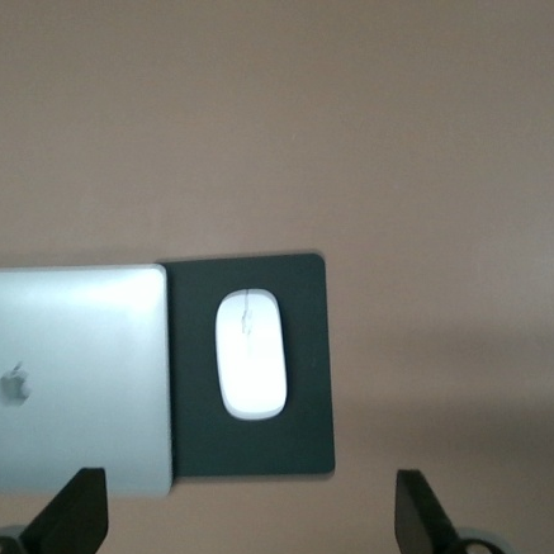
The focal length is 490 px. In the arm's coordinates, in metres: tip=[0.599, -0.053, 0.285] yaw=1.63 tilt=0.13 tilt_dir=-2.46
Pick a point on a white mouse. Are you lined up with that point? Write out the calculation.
White mouse: at (250, 358)
Spot straight below the gripper: (294, 381)
Error right in the picture ≈ -0.040 m
Error up in the picture ≈ 0.022 m
Picture right, in the arm's axes = (cos(yaw), sin(yaw)) = (cos(1.63), sin(1.63)) = (-0.059, 0.998)
Picture up, in the arm's axes = (-sin(yaw), cos(yaw)) = (-0.998, -0.059)
Move = error right * picture right + error up * picture up = -0.040 * (-0.059, 0.998) + 0.022 * (-0.998, -0.059) = (-0.020, -0.041) m
Goal = tip + move = (0.599, -0.053) + (-0.020, -0.041) = (0.579, -0.094) m
Length of the move = sqrt((-0.020)^2 + (-0.041)^2) = 0.046 m
Lined up (within 0.02 m)? 0.046 >= 0.02, so no
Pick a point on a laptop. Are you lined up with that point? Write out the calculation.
Laptop: at (19, 377)
Spot straight below the gripper: (294, 381)
Error right in the picture ≈ -0.261 m
Error up in the picture ≈ 0.006 m
Picture right, in the arm's axes = (cos(yaw), sin(yaw)) = (cos(1.63), sin(1.63)) = (-0.059, 0.998)
Picture up, in the arm's axes = (-sin(yaw), cos(yaw)) = (-0.998, -0.059)
Move = error right * picture right + error up * picture up = -0.261 * (-0.059, 0.998) + 0.006 * (-0.998, -0.059) = (0.009, -0.261) m
Goal = tip + move = (0.599, -0.053) + (0.009, -0.261) = (0.608, -0.314) m
Length of the move = sqrt(0.009^2 + (-0.261)^2) = 0.261 m
Lined up (within 0.02 m)? 0.261 >= 0.02, so no
